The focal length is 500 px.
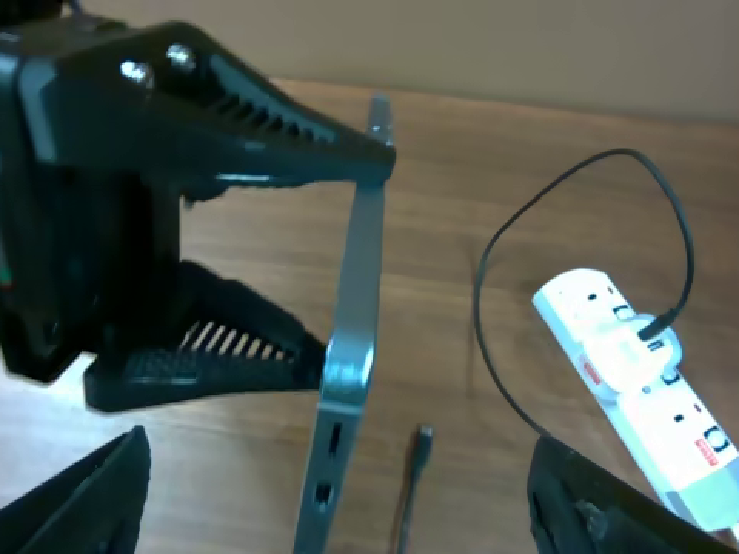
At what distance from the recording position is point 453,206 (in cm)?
49.3

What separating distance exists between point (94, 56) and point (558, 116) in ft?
1.767

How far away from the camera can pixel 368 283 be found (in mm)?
93

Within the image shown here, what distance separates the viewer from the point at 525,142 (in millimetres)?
536

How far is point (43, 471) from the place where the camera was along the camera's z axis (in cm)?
36.1

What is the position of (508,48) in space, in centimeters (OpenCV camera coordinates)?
(14.1, -23.2, 51.4)

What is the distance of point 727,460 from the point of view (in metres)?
0.374

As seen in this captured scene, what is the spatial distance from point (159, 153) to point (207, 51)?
4.6 cm

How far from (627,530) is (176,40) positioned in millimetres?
147

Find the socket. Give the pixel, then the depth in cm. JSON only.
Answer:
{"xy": [644, 391], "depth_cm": 38.8}

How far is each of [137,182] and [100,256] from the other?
0.098 feet

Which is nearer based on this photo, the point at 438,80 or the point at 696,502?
the point at 696,502

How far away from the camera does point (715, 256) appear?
0.482m

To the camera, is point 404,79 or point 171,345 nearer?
point 171,345

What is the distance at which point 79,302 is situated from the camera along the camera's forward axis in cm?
14.0

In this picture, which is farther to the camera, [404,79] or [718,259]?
[404,79]

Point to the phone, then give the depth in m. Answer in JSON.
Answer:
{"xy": [342, 403], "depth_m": 0.078}

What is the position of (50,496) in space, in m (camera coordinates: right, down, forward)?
(-0.043, 0.030, 0.064)

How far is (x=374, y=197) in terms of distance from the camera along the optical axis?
0.401ft
